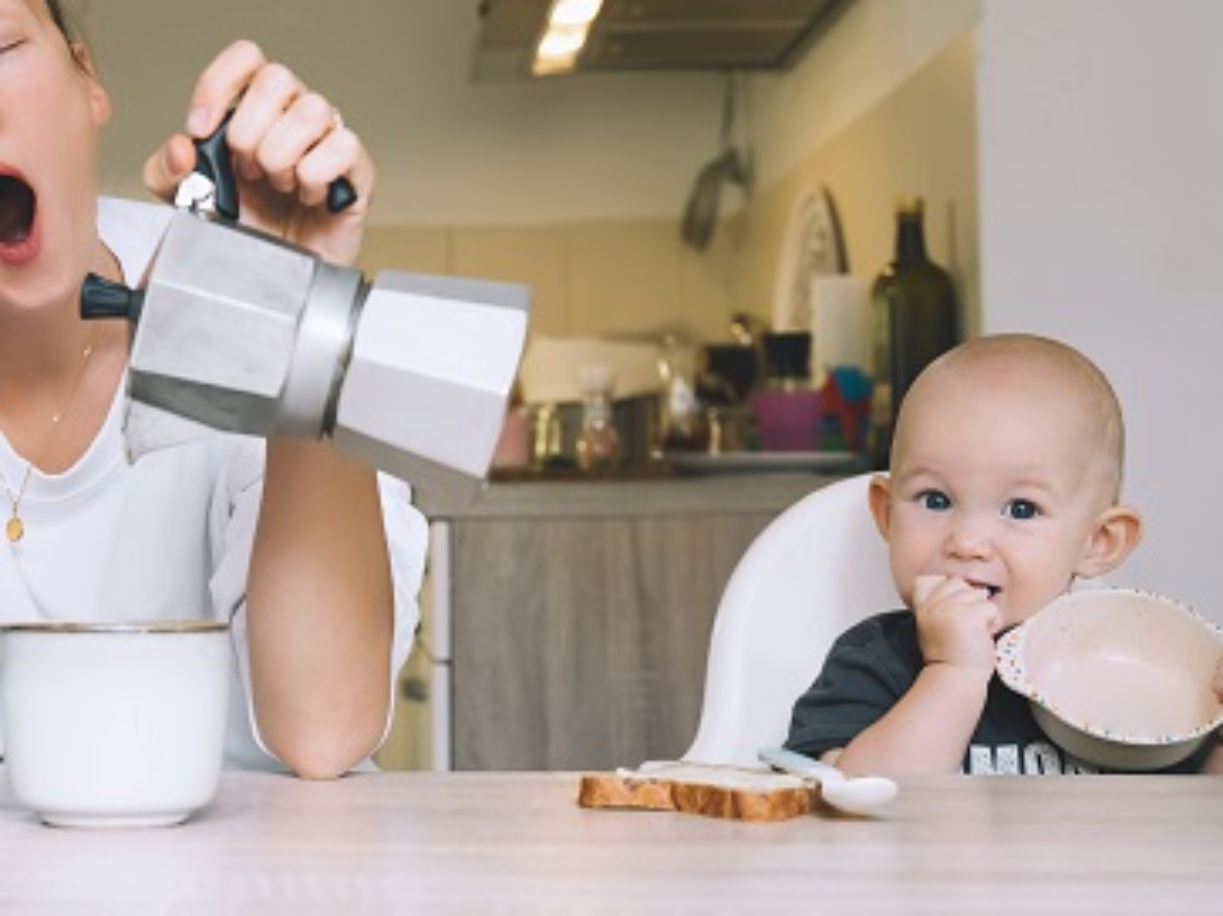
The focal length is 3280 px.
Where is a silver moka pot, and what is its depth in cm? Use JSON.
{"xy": [311, 345], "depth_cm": 140.6}
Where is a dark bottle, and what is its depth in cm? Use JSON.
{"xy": [907, 321], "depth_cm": 340.3}
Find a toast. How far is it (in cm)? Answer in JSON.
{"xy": [699, 793], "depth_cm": 144.7}
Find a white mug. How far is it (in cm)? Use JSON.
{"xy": [102, 715], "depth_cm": 141.4}
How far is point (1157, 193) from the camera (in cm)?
228.4
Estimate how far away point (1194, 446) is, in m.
2.208
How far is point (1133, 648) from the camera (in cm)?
187.9
